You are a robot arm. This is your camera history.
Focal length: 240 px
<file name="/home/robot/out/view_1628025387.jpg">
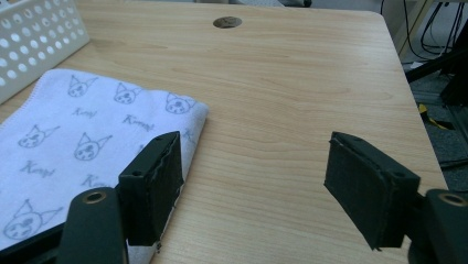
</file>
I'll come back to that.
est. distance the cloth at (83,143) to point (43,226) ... 64 mm.
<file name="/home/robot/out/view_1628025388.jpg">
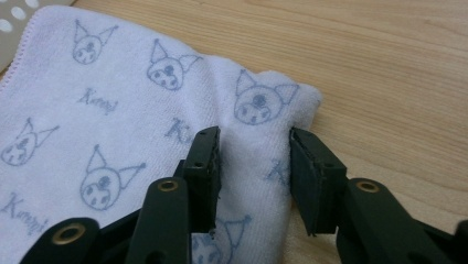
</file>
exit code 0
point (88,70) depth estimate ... 108 mm.
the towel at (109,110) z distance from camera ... 94 mm.
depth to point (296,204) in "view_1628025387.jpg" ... 171 mm.
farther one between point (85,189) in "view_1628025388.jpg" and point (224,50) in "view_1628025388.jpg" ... Point (224,50) in "view_1628025388.jpg".
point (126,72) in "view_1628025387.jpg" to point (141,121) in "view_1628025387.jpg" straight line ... 145 mm.
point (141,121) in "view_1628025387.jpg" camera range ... 199 mm.
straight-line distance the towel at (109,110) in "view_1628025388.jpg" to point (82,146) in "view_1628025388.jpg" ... 17 mm.
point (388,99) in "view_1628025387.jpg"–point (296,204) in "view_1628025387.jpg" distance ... 161 mm.
